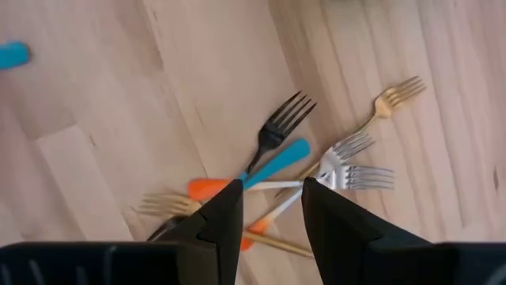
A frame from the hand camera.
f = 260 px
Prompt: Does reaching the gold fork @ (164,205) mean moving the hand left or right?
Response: Left.

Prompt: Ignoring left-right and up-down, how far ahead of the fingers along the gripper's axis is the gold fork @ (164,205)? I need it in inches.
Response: 4.8 inches.

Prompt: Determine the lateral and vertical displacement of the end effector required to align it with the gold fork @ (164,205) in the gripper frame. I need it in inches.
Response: 3.8 inches to the left; 3.6 inches down.

